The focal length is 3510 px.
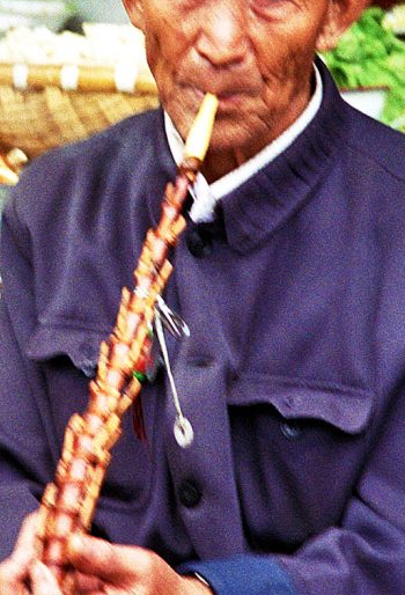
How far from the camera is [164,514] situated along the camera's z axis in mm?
4502

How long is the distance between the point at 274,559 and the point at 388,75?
381cm

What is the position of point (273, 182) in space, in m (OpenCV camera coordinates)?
(0.09, -0.15, 4.48)

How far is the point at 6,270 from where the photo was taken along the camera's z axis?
16.0 feet

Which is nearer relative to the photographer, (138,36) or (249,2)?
(249,2)

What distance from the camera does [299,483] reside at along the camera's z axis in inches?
173

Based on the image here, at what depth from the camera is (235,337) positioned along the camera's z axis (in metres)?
4.48

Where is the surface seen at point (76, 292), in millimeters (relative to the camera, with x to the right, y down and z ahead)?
(-167, -7, 4651)

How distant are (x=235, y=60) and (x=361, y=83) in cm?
345

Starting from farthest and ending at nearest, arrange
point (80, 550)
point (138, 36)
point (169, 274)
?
point (138, 36) → point (169, 274) → point (80, 550)

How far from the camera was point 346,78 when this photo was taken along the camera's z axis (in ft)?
25.3

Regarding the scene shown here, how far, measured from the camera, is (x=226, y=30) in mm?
4233

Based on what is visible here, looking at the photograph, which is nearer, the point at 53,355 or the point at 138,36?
the point at 53,355

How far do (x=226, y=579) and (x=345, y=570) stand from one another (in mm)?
176

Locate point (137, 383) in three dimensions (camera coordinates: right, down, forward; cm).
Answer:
(-8, 10, 414)

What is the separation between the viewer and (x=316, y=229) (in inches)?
177

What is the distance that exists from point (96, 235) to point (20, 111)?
2.10 m

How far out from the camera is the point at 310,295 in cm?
442

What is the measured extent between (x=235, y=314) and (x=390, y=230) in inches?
8.9

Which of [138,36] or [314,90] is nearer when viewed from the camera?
[314,90]

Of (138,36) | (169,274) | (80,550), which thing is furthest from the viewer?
(138,36)

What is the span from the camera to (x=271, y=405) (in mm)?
4356

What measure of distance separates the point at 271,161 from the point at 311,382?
1.04ft
